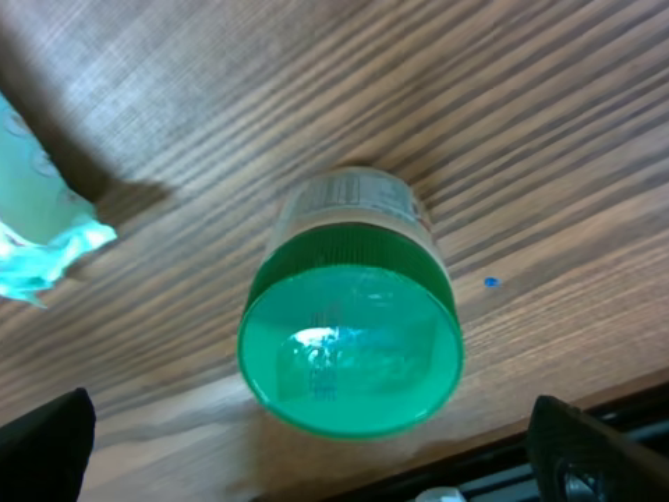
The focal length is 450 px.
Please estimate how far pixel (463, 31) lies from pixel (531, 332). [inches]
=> Just about 6 in.
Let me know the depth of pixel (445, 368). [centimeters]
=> About 13 cm from the camera.
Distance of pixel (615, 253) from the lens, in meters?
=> The camera is 0.20 m from pixel (615, 253).
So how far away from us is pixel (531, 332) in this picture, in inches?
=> That's 9 in.
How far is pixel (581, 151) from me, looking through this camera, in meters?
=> Roughly 0.18 m from the viewpoint.
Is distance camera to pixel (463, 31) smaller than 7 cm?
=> no
